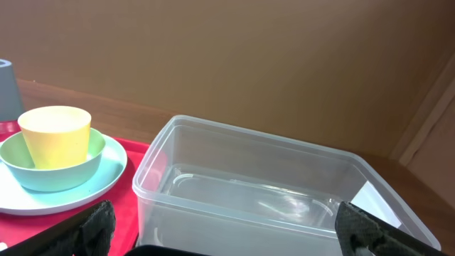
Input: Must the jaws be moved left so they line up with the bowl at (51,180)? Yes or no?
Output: Yes.
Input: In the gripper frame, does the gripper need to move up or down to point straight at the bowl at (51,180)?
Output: Shift down.
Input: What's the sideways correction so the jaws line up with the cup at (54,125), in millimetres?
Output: Something like 212 mm left.
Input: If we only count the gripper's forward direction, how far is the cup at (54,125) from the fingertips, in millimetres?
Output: The cup at (54,125) is 184 mm ahead.
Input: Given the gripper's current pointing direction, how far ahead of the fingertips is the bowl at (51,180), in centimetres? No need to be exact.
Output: Approximately 15 cm.
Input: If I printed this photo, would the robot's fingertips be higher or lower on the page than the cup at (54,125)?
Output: The robot's fingertips are lower in the photo.
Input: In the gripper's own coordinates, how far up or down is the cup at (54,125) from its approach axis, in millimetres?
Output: Shift 44 mm down.
